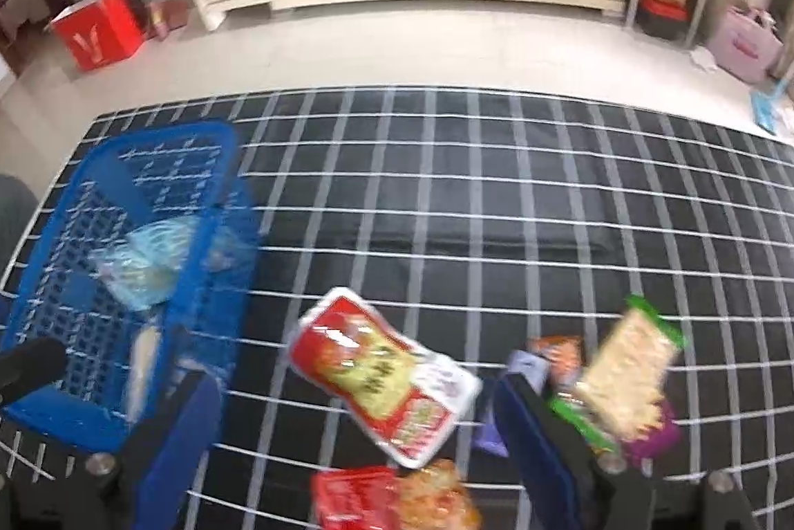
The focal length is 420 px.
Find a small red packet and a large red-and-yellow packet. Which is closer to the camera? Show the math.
Small red packet: at (354, 527), depth ≈ 26.0 cm
Large red-and-yellow packet: at (388, 382), depth ≈ 29.9 cm
Compare the depths: 26.0 < 29.9
Answer: small red packet
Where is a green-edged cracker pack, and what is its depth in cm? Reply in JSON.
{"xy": [630, 375], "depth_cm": 25.8}
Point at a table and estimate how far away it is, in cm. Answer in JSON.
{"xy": [561, 223], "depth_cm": 36.0}
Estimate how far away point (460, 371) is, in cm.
30.7
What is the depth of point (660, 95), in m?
1.007
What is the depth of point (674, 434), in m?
0.243
